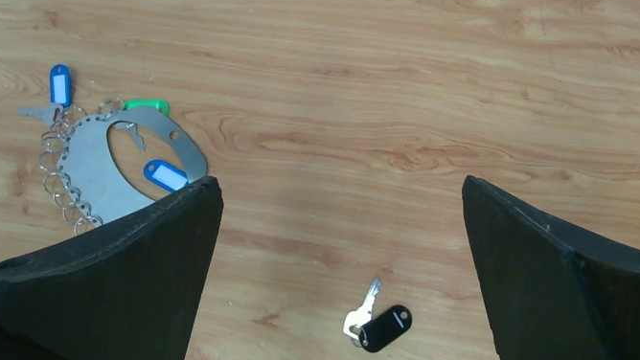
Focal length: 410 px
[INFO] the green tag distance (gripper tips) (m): 0.322
